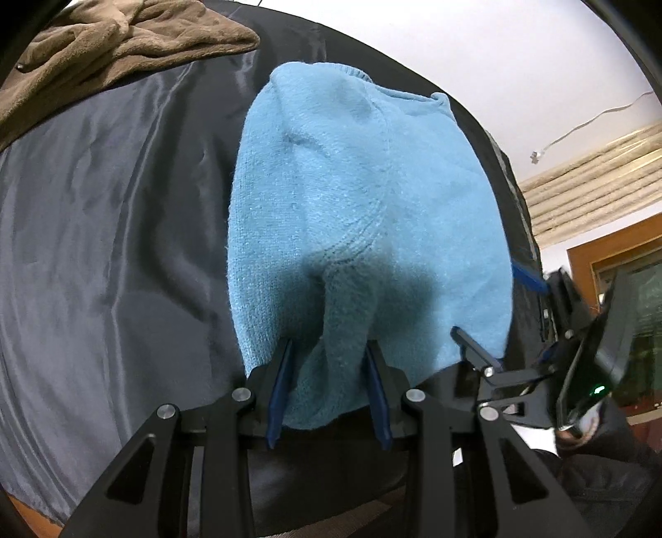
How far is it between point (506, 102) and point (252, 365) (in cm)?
126.3

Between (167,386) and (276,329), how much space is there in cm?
7.1

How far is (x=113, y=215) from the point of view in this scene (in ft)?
0.356

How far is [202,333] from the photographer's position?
0.124 metres

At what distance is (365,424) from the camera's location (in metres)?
0.159

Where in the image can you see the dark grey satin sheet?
(103, 231)

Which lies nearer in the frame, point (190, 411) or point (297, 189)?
point (190, 411)

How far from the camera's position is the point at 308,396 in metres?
0.110

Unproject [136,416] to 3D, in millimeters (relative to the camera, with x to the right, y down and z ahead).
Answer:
(-103, 72, 94)

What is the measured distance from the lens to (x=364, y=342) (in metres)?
0.112

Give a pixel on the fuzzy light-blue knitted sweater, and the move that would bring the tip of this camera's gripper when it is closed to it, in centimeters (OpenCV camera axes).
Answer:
(355, 215), offset (1.2, -6.3, -2.3)

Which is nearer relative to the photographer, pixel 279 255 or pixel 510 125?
pixel 279 255

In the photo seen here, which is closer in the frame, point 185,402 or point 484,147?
point 185,402

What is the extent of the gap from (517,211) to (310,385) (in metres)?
0.604

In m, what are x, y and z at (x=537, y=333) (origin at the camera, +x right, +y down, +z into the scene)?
(0.412, 0.101, 0.369)

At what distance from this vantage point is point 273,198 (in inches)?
4.55

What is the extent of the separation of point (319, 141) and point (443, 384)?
0.209 metres

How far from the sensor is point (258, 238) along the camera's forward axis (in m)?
0.112

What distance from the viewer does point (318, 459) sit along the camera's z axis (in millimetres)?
138
